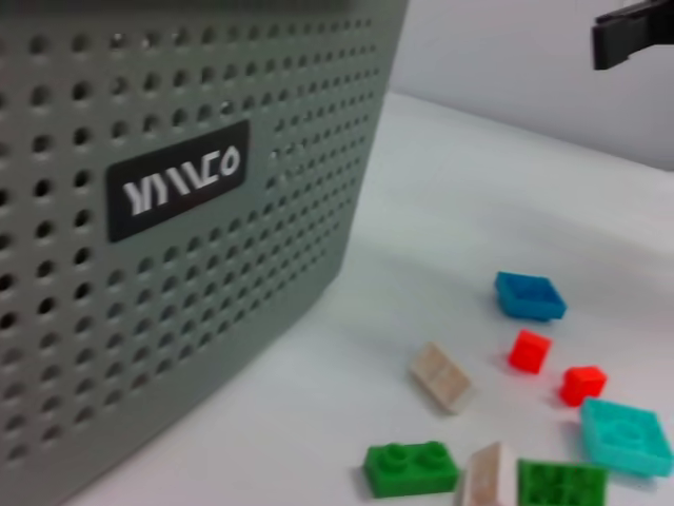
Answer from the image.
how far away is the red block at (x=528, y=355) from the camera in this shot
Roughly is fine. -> About 12 inches.
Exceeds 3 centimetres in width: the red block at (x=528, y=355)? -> No
